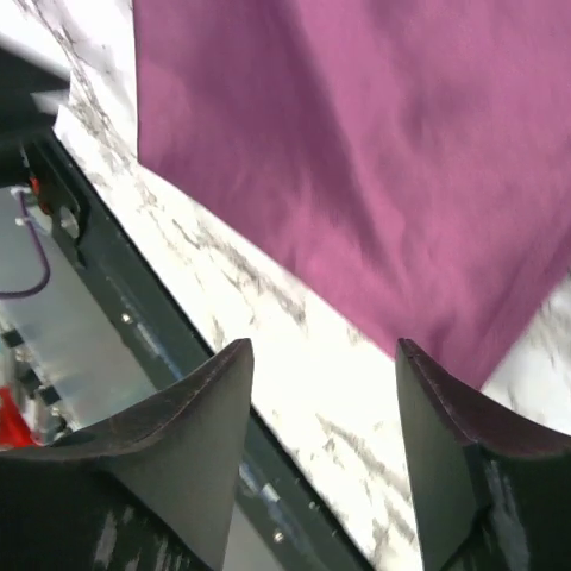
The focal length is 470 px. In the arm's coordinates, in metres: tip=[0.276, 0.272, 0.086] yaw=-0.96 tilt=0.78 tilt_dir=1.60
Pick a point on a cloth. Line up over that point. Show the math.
Cloth: at (425, 155)
Where the gripper would land: (435, 273)
Gap right in the picture ≈ -0.008 m
Gap up in the picture ≈ 0.048 m
Picture right, in the arm's axes = (cos(yaw), sin(yaw)) = (cos(-0.96), sin(-0.96)) = (0.574, -0.819)
Picture up, in the arm's axes = (-sin(yaw), cos(yaw)) = (0.819, 0.574)
Move = gap right × picture right + gap up × picture up = -0.008 × (0.574, -0.819) + 0.048 × (0.819, 0.574) = (0.035, 0.034) m
Target = tip + move = (0.276, 0.272) + (0.035, 0.034) = (0.311, 0.306) m
Length of the move = √(0.035² + 0.034²) = 0.049 m
Lined up already (within 0.02 m)? 0.049 ≥ 0.02, so no
